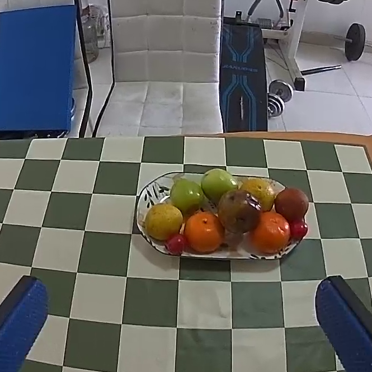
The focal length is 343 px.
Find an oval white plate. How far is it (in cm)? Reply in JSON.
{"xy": [155, 192], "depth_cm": 58.7}
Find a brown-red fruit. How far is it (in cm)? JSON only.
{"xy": [290, 202], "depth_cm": 52.3}
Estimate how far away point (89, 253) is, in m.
0.54
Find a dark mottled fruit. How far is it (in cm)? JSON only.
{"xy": [238, 212], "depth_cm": 47.9}
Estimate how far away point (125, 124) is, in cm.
114.2
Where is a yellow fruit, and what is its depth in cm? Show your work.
Position in the image: (162, 221)
Opposite edges: (153, 239), (172, 204)
Span in the image = √((172 − 153)² + (239 − 204)²) = 40 px
Physical span ≈ 6.0 cm
Depth = focal length × physical span / span in the image = 343 × 6.0 / 40 = 51.5 cm
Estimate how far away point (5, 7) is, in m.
1.00
